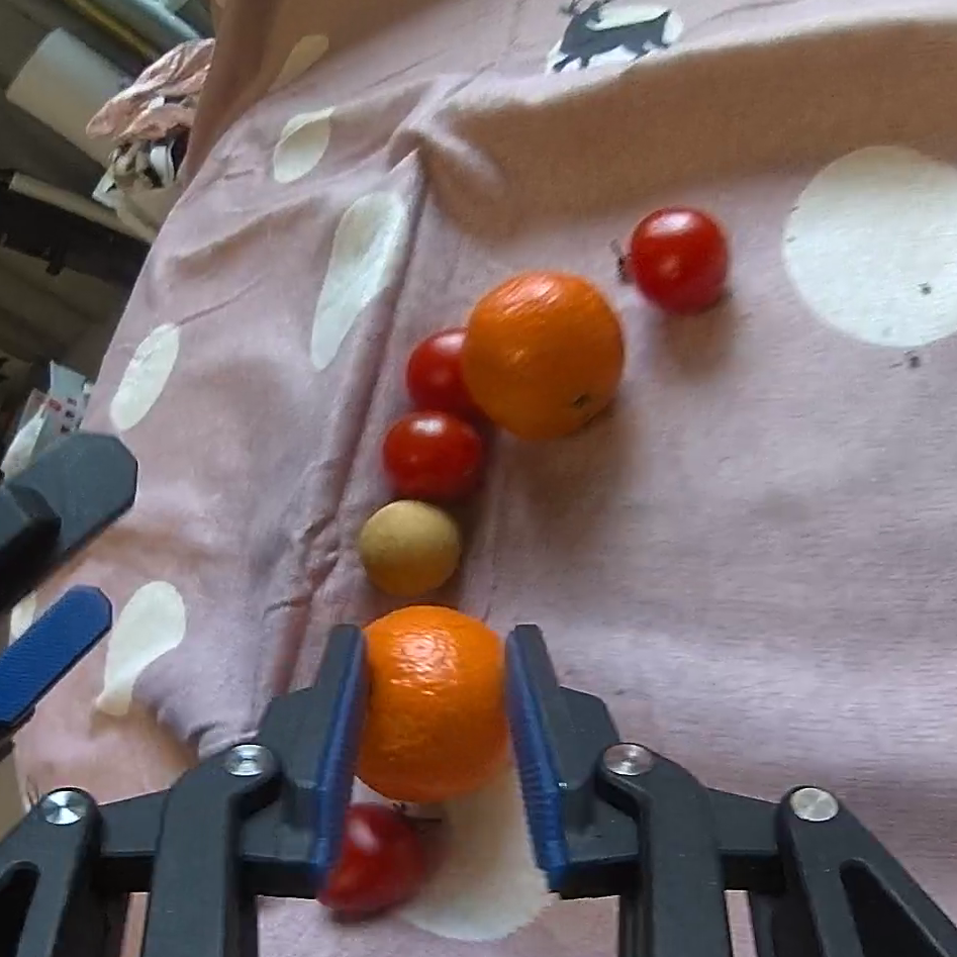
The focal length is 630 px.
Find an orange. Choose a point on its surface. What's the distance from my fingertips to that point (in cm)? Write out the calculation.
Where the fingertips would meet: at (444, 655), depth ≈ 12.9 cm
Orange: at (545, 348), depth ≈ 14.0 cm
Forward = object depth − fingertip depth = 14.0 − 12.9 = 1.1 cm
Right of the fingertips ≈ 2.3 cm
Down from the fingertips ≈ -6.8 cm
Distance = √(forward² + right² + down²) = √(1.1² + 2.3² + (-6.8)²) = 7.3 cm
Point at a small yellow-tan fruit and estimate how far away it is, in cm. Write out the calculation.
Pixel: (410, 545)
Edge pixels: (364, 564), (458, 530)
Size in pixels = √((458 − 364)² + (564 − 530)²) = 100 px
True size ≈ 2.6 cm
Distance = focal length × true size ÷ size in pixels = 630 × 2.6 ÷ 100 = 16.4 cm
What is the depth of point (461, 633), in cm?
12.1
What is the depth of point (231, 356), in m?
0.28
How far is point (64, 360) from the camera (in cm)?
189.0
